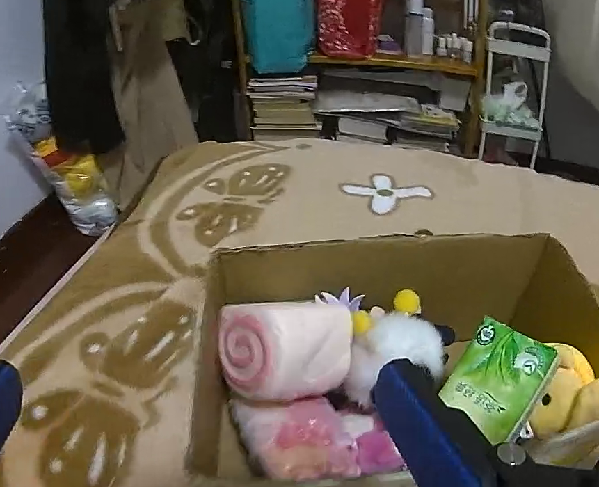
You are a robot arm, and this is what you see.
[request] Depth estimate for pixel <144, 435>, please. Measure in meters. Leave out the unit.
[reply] 0.265
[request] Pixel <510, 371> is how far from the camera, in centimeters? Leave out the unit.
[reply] 20.1
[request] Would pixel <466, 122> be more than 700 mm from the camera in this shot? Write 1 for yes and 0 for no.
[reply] 1
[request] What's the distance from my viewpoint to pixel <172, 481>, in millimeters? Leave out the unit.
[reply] 236
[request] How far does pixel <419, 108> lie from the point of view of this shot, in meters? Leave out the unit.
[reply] 1.201
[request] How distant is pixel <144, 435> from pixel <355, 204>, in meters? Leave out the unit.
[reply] 0.336
